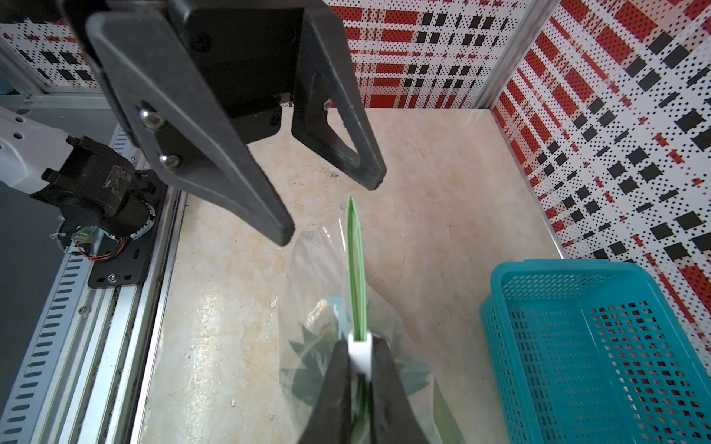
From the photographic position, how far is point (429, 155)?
0.568 metres

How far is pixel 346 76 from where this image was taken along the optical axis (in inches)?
4.84

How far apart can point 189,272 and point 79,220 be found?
141mm

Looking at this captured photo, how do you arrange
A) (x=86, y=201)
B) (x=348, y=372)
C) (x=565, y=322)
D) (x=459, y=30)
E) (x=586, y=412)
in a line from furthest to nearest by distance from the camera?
(x=459, y=30)
(x=565, y=322)
(x=586, y=412)
(x=86, y=201)
(x=348, y=372)

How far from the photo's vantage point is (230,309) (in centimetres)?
38.6

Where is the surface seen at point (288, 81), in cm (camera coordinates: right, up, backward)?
(-3.9, 7.6, -14.4)

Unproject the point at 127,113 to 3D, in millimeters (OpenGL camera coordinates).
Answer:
(-90, 40, -99)

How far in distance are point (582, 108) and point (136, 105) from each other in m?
0.657

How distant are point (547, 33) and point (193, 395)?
0.867 metres

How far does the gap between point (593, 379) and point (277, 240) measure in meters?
0.557

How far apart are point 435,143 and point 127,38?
1.915ft

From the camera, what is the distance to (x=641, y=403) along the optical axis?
1.192 feet

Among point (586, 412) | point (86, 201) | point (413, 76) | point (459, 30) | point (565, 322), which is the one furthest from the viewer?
point (413, 76)

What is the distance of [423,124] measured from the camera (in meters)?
0.611

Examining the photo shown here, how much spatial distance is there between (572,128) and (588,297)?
30.5 centimetres

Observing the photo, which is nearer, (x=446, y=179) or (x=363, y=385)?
(x=363, y=385)

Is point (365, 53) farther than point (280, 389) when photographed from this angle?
Yes

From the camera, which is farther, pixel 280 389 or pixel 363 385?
pixel 280 389

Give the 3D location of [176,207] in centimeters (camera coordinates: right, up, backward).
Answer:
(-32.4, 2.5, -45.5)

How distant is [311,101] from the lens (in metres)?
0.144

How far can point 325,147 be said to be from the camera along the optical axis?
15.5 centimetres

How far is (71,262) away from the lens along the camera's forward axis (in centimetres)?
38.8

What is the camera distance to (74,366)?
0.333 metres
